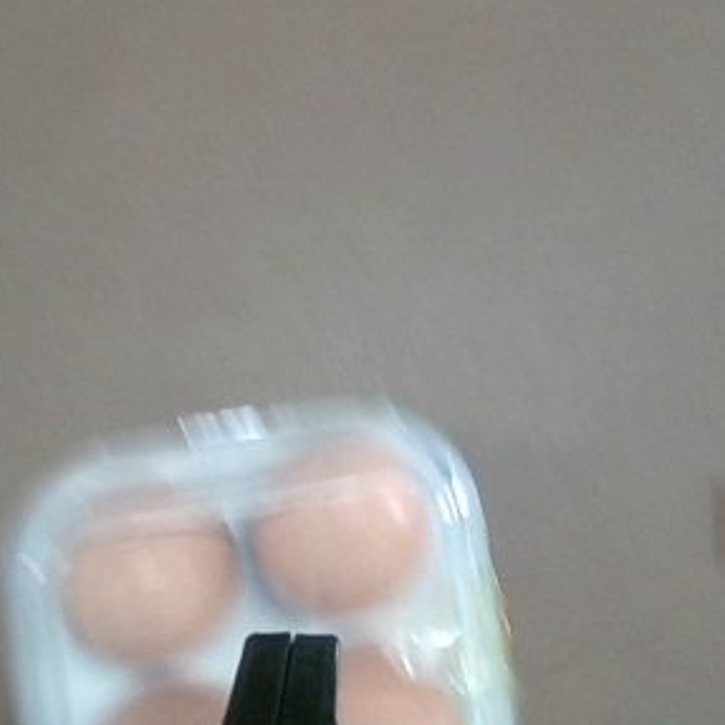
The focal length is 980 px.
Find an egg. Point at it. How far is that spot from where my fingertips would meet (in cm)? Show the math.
Where the fingertips would meet: at (292, 691), depth: about 16.4 cm
Egg: at (342, 524), depth: about 23.0 cm
Ahead = object depth - fingertip depth = 23.0 - 16.4 = 6.6 cm
Right of the fingertips: about 0.8 cm
Down from the fingertips: about -1.5 cm
Total distance = sqrt(ahead^2 + right^2 + down^2) = sqrt(6.6^2 + 0.8^2 + (-1.5)^2) = 6.8 cm
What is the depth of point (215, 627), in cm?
22.3
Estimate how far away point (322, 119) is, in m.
0.288
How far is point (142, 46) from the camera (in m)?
0.284
